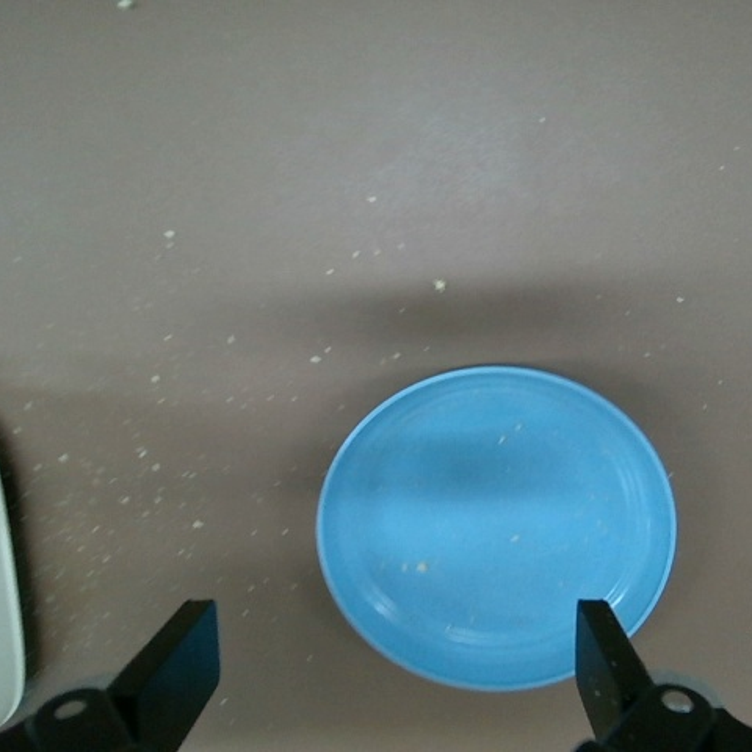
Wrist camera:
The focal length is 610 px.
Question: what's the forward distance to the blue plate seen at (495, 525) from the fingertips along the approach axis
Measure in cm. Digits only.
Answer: 19.0

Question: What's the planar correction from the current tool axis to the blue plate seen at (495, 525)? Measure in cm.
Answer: 4.4 to the right, 3.9 down

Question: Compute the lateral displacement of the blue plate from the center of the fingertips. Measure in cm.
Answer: 4.4 to the right

